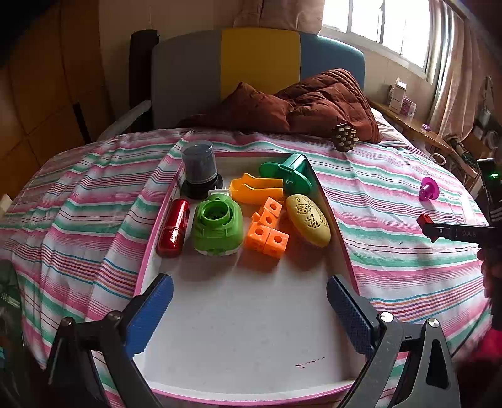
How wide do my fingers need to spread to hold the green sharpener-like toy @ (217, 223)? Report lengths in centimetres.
4.8 centimetres.
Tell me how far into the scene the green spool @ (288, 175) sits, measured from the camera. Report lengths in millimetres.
240 millimetres.
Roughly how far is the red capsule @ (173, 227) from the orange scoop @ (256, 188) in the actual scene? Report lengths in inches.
4.4 inches.
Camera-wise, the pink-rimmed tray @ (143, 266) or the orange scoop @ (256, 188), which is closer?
The pink-rimmed tray.
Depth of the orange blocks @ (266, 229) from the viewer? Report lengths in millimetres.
190 millimetres.
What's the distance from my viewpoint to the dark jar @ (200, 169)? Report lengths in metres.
0.227 metres.
